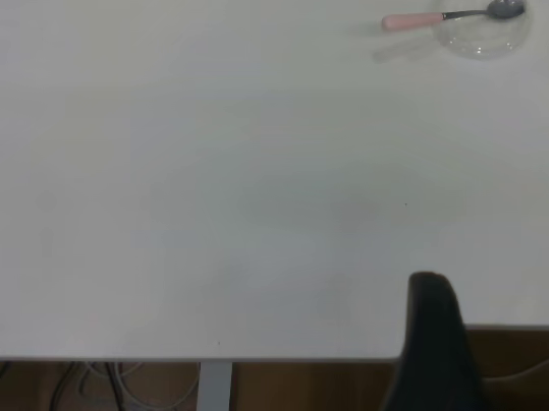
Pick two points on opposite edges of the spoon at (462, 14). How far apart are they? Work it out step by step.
Physical size ≈ 13.0 cm
Opposite edges: (383, 28), (525, 4)
Size in pixels = √((525 - 383)² + (28 - 4)²) = 144 px
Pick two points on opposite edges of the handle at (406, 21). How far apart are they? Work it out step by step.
Physical size ≈ 5.4 cm
Opposite edges: (382, 23), (442, 20)
Size in pixels = √((442 - 382)² + (23 - 20)²) = 60 px
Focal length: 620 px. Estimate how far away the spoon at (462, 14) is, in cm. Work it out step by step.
Depth = focal length × physical size / size in pixels = 620 × 13.0 / 144 = 56.0 cm
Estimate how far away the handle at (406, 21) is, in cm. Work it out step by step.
Depth = focal length × physical size / size in pixels = 620 × 5.4 / 60 = 55.8 cm
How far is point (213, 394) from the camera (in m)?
1.136
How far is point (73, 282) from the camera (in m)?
0.470
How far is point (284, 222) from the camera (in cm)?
48.8
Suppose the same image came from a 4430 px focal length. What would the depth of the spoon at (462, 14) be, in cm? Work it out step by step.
Depth = focal length × physical size / size in pixels = 4430 × 13.0 / 144 = 399.9 cm
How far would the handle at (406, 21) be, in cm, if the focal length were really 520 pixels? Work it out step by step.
Depth = focal length × physical size / size in pixels = 520 × 5.4 / 60 = 46.8 cm
